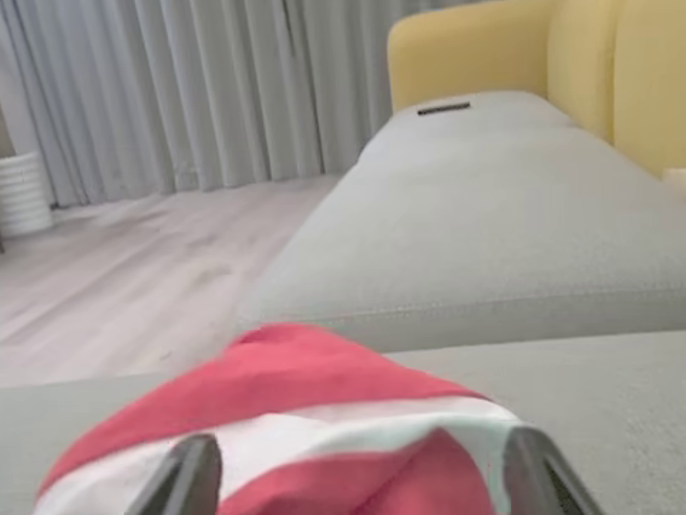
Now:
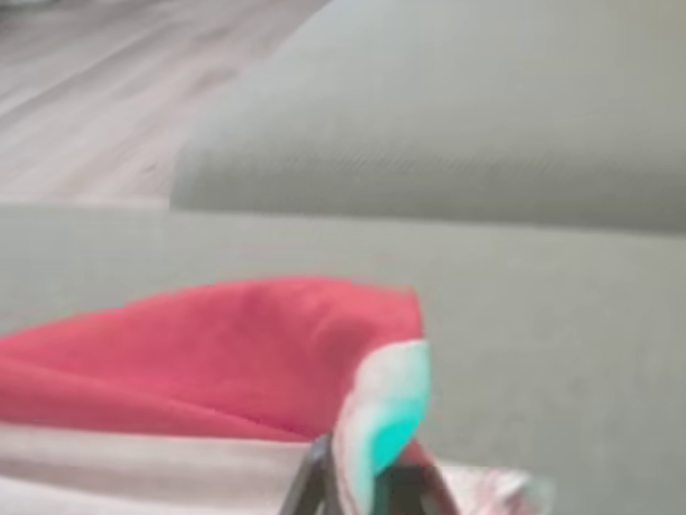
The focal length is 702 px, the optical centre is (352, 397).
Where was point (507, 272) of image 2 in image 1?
[550, 364]
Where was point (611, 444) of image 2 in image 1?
[671, 459]
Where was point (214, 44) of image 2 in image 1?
[205, 248]
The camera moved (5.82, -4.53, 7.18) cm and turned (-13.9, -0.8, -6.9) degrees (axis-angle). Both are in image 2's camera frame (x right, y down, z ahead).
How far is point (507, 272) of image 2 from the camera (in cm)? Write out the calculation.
In image 1: (550, 364)
Lens distortion: small
With the camera's turn undone = (550, 364) rotated by (13.9, 0.8, 6.9) degrees = (582, 214)
Disparity in x = 582 - 507 = 75 px
Pixels from centre = 582 - 352 = 230 px
Depth = (focal length * move right - pixels from centre * move ahead) / disparity = (702 * 5.82 - 230 * 7.18) / 75 = (4085.64 - 1651.4) / 75 = 2434.24 / 75 = 32.5 cm
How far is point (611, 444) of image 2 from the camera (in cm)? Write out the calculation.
In image 1: (671, 459)
Lens distortion: small
With the camera's turn undone = (671, 459) rotated by (13.9, 0.8, 6.9) degrees = (684, 327)
Disparity in y = 327 - 444 = -117 px
Pixels from centre = 327 - 397 = -70 px
Depth = (focal length * move down - pixels from centre * move ahead) / disparity = (702 * (-4.53) - (-70) * 7.18) / (-117) = (-3180.06 - (-502.6)) / (-117) = -2677.46 / (-117) = 22.9 cm
